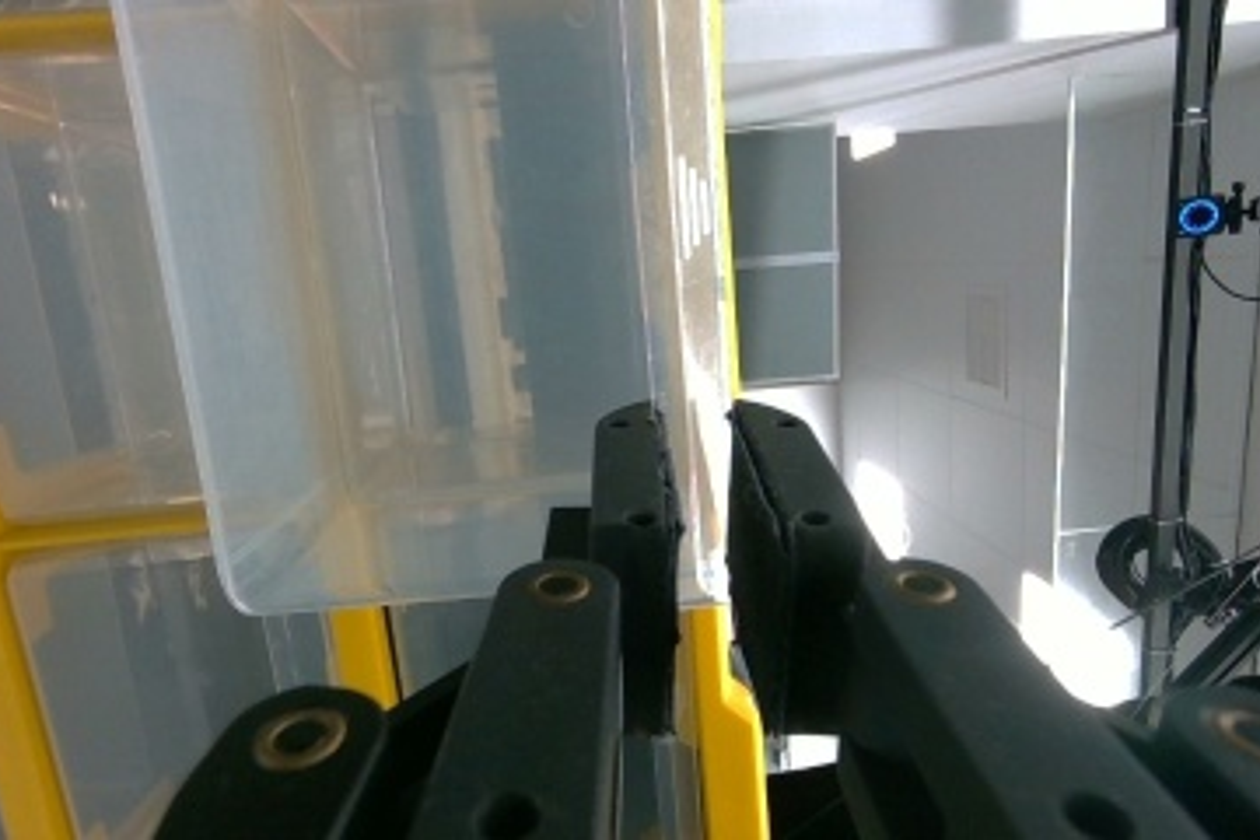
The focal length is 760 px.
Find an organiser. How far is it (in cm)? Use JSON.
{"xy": [12, 124], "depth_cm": 18.2}
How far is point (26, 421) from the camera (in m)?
0.193
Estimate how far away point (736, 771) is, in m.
0.208
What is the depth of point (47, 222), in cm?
18.7
